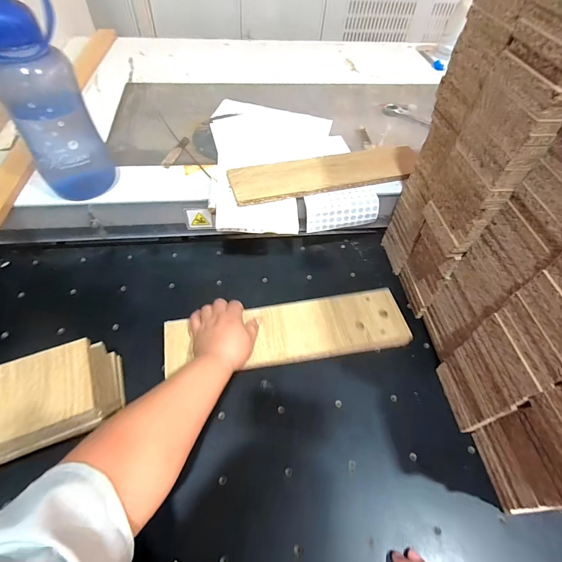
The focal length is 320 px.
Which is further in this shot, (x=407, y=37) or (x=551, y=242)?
(x=407, y=37)

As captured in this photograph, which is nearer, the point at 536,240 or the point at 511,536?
the point at 536,240

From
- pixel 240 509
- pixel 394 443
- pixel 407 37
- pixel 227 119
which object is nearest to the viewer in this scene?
pixel 240 509

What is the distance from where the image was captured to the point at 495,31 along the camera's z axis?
352mm

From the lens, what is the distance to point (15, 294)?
52.4 cm

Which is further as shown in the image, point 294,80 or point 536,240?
point 294,80

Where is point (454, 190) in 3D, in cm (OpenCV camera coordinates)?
(22.4, -11.7, 42.1)

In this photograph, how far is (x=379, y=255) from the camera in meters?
0.634

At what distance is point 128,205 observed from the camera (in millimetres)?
542

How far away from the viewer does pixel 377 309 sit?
20.87 inches

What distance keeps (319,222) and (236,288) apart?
0.618ft

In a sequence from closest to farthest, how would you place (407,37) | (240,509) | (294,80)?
(240,509)
(294,80)
(407,37)

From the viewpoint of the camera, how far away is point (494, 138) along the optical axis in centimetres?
34.7

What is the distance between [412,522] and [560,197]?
39.3cm

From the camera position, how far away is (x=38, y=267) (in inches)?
22.16

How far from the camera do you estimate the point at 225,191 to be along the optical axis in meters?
0.544

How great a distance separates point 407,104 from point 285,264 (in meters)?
0.512

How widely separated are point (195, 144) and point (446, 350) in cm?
58.8

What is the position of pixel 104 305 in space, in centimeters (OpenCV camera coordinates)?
(-30.4, 4.2, 53.1)

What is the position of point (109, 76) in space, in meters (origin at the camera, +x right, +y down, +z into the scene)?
(-0.435, -0.515, 0.783)

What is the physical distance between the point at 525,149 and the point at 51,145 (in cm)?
58.1

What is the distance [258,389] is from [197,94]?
0.693m

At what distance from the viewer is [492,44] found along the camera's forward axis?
35.7 centimetres
